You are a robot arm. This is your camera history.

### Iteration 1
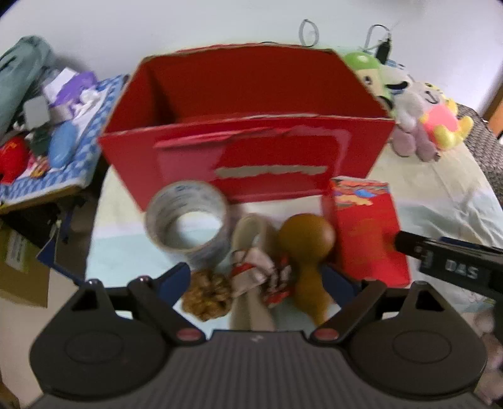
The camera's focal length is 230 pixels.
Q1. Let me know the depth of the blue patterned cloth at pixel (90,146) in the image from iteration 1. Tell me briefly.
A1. 0.392 m from the camera.


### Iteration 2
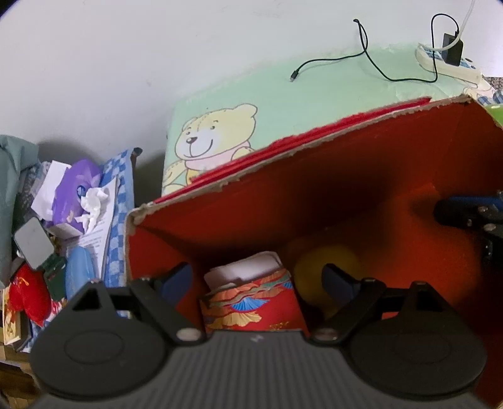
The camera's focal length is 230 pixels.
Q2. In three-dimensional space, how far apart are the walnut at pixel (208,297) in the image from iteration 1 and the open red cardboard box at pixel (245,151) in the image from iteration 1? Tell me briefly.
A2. Approximately 0.153 m.

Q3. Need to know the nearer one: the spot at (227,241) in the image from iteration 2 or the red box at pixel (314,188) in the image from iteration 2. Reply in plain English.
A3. The red box at pixel (314,188) in the image from iteration 2, by the look of it.

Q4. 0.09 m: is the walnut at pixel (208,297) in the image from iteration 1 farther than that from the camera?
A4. yes

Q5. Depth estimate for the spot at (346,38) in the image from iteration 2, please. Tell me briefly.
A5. Estimated at 0.417 m.

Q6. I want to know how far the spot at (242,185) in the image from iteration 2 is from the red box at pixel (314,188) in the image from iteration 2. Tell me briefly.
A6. It's about 0.059 m.

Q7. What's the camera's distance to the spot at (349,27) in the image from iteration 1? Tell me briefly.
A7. Approximately 0.562 m.

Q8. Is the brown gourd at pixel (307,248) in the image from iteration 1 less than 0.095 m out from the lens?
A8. no

